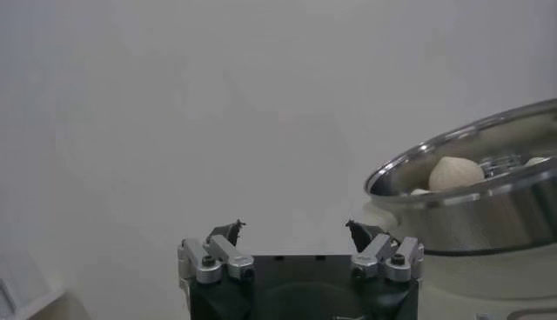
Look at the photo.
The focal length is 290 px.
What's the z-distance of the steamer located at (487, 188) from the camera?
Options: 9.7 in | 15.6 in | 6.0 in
9.7 in
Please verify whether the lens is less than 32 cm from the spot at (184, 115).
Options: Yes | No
No
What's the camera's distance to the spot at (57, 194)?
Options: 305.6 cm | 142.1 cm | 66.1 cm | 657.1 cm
66.1 cm
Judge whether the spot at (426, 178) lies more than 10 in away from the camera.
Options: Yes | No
Yes
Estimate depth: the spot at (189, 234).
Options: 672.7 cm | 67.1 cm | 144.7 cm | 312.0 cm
67.1 cm
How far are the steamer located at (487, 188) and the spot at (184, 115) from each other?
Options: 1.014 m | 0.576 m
0.576 m
